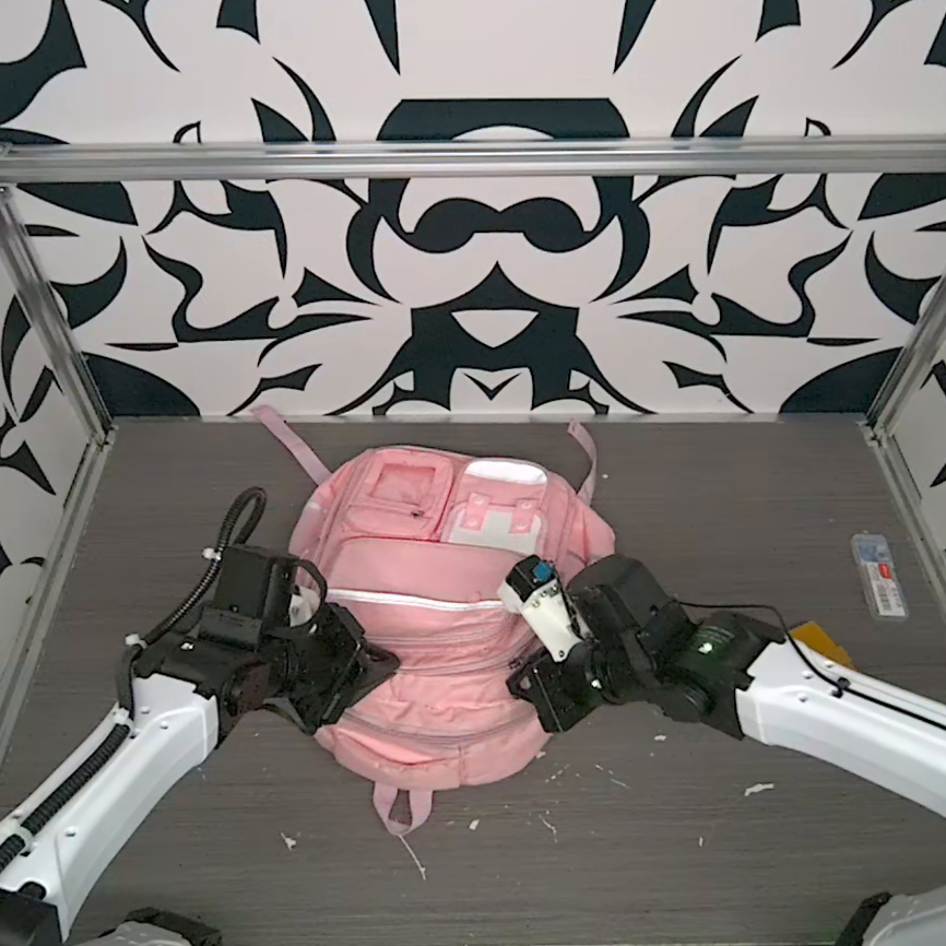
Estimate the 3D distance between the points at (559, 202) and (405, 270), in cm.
21.6
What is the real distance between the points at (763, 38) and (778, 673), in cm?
69.3
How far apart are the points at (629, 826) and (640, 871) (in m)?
0.044
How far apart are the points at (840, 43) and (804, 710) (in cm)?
73.1
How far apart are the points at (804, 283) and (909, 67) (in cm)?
28.2
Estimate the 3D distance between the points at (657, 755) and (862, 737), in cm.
42.2
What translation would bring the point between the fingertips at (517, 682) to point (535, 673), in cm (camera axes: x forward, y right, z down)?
-10.8, 0.8, -3.1
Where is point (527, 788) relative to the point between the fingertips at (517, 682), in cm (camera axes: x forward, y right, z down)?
6.5, 1.5, 12.8
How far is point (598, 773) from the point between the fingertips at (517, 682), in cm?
16.7
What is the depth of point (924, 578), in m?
1.075
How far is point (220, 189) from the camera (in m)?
1.008
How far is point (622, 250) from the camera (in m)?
1.082
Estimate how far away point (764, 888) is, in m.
0.831
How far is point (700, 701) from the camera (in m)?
0.586
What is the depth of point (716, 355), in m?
1.216
